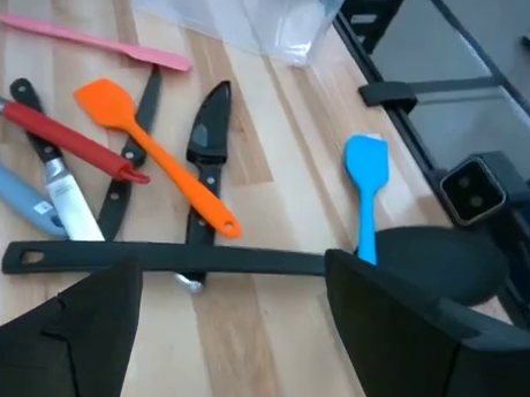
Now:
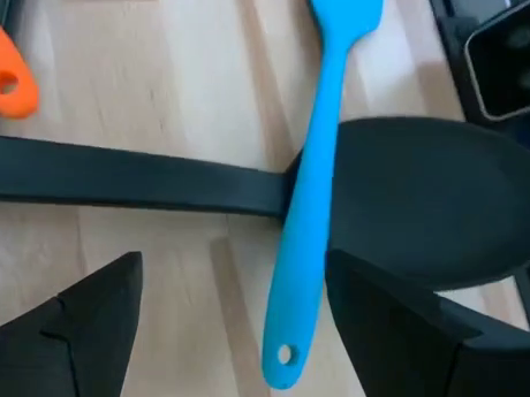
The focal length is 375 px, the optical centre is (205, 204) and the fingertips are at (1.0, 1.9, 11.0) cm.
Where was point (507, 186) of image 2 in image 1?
[475, 260]
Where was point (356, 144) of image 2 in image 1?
[387, 242]
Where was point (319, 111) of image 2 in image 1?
[363, 227]
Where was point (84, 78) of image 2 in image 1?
[247, 219]
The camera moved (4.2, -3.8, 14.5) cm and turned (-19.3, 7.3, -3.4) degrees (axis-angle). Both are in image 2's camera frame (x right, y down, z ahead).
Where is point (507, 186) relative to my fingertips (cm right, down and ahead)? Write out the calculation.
In image 1: (475, 260)
Lens distortion: small
Corrected for the turn = (475, 260) rotated by (19.3, -7.3, 3.4) degrees = (408, 146)
Shift in x = 408 - 507 = -99 px
Pixels from centre = 408 - 205 = 203 px
Depth = (focal length * move right - pixels from centre * move ahead) / shift = (375 * 4.2 - 203 * 14.5) / (-99) = (1575 - 2943.5) / (-99) = -1368.5 / (-99) = 13.8 cm
Right of the camera ≈ 11.3 cm
Down from the camera ≈ -0.6 cm
From the fingertips = (right, down, depth) - fingertips = (11.3, -0.6, 13.8) - (1.0, 1.9, 11.0) = (10.3, -2.5, 2.8) cm
Is that point where the fingertips would close? no
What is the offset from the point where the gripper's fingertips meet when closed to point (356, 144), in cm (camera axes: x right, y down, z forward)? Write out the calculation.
In image 1: (387, 242)
Lens distortion: small
Corrected for the turn = (387, 242) rotated by (19.3, -7.3, 3.4) degrees = (335, 124)
Shift in x = 335 - 356 = -21 px
Pixels from centre = 335 - 205 = 130 px
Depth = (focal length * move right - pixels from centre * move ahead) / shift = (375 * 4.2 - 130 * 14.5) / (-21) = (1575 - 1885) / (-21) = -310 / (-21) = 14.8 cm
Right of the camera = (x - centre x) * depth / focal length = (356 - 205) * 14.8 / 375 = 6.0 cm
Down from the camera = (y - centre y) * depth / focal length = (144 - 204) * 14.8 / 375 = -2.4 cm
From the fingertips = (right, down, depth) - fingertips = (6.0, -2.4, 14.8) - (1.0, 1.9, 11.0) = (5.0, -4.3, 3.8) cm
Is that point where the fingertips would close? no
